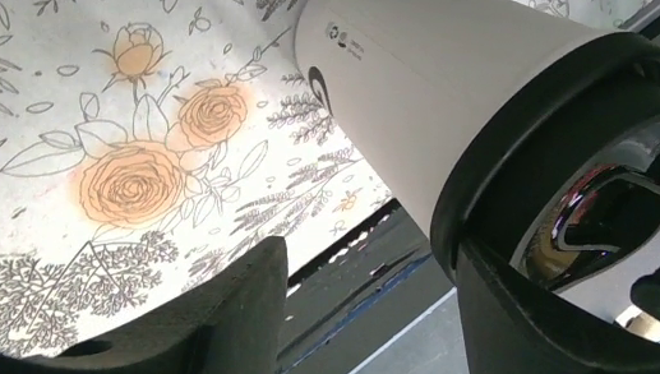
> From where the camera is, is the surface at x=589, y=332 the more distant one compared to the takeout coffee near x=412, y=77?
no
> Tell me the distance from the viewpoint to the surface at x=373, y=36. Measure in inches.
around 6.8 inches
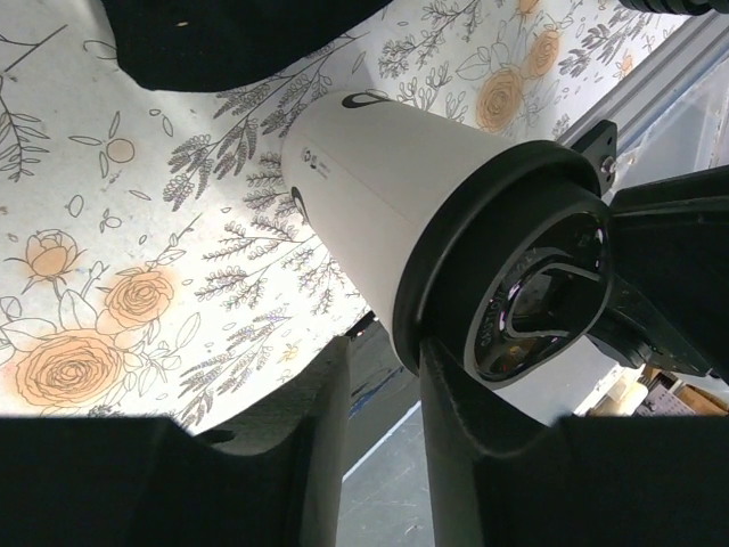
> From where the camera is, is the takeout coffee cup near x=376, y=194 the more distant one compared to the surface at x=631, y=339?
no
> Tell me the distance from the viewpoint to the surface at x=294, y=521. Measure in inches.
around 2.6 inches
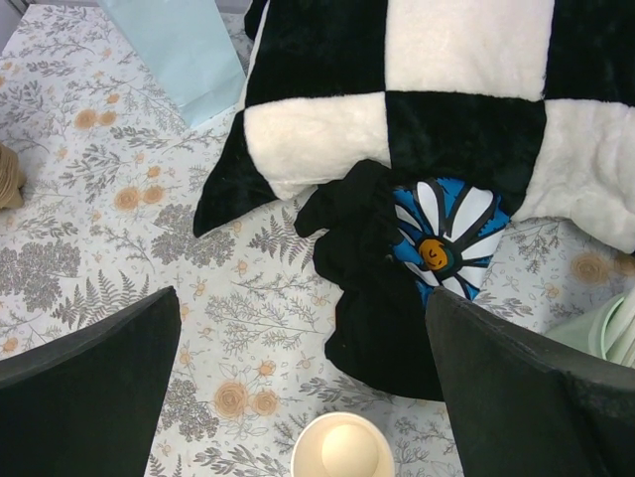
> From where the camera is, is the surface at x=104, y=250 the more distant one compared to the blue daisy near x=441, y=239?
yes
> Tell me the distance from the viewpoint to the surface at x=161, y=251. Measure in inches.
around 22.8 inches
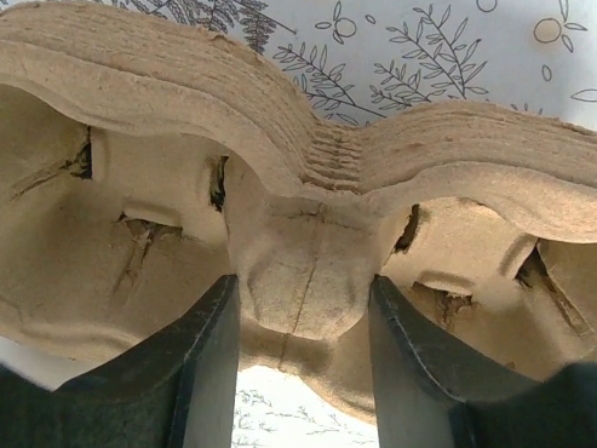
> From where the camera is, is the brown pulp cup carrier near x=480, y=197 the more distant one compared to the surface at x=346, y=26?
no
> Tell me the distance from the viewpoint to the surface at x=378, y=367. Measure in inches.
around 4.6 inches
